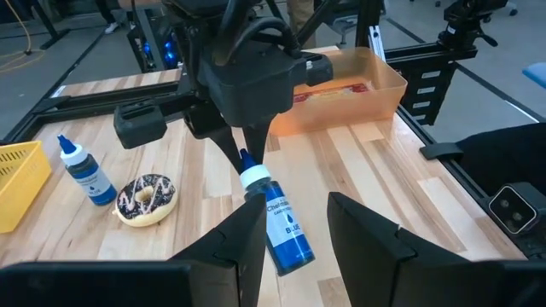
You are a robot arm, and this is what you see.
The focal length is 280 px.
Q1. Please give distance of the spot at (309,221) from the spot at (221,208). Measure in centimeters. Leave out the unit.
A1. 12.4

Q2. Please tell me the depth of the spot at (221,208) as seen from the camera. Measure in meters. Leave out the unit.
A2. 0.390

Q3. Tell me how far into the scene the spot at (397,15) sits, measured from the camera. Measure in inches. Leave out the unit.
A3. 141.0

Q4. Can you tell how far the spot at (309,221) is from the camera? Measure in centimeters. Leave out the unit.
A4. 36.2

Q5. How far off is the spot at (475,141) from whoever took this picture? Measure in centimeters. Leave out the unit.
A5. 72.1

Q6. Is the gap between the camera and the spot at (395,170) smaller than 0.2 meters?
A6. No

